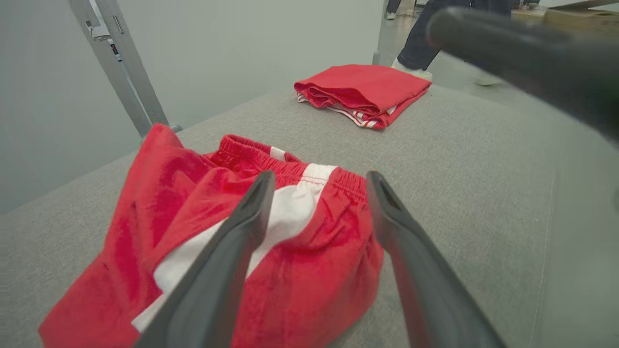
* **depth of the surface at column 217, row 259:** 0.065 meters
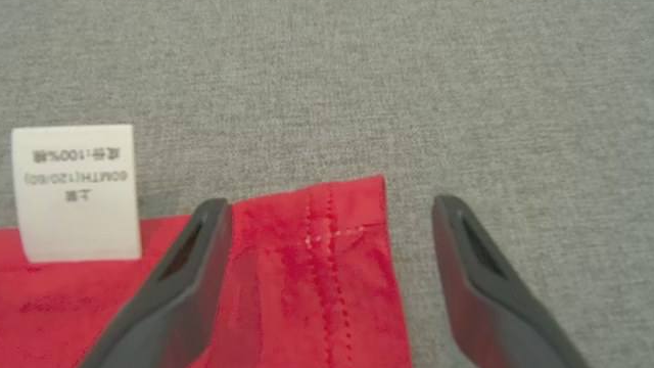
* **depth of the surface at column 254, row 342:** 0.115 meters
